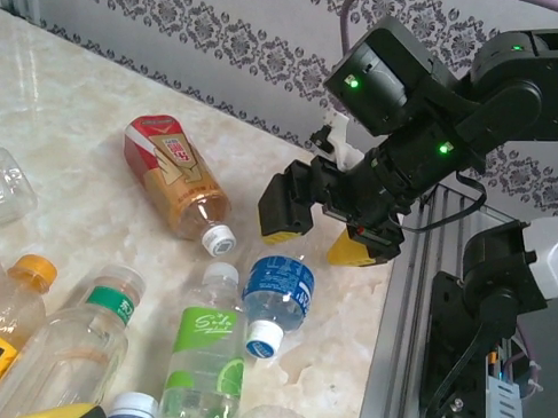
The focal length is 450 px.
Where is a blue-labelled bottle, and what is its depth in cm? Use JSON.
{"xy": [277, 291], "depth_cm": 40.2}
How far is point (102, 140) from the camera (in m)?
0.542
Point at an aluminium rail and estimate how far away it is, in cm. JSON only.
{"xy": [406, 365], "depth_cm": 47.6}
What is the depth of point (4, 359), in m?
0.300
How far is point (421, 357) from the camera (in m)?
0.490
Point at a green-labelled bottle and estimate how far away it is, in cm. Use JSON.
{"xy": [205, 354], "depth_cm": 34.1}
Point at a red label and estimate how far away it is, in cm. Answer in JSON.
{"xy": [182, 182], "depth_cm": 45.0}
